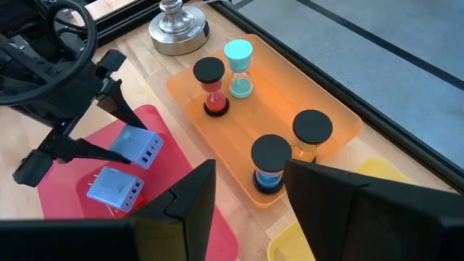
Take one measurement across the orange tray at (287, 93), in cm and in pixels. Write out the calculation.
Real span ~ 21.1 cm
Opposite edges: (212, 148), (303, 74)
Apparent span = sqrt((303 - 212)**2 + (148 - 74)**2) = 117 px
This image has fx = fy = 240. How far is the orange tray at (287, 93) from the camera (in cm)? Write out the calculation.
Depth = focal length * real span / apparent span = 240 * 21.1 / 117 = 43.3 cm
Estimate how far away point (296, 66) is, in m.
0.448
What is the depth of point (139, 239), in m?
0.038
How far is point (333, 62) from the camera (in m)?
1.540
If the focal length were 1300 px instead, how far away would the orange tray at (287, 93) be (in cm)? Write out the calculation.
Depth = focal length * real span / apparent span = 1300 * 21.1 / 117 = 234.4 cm
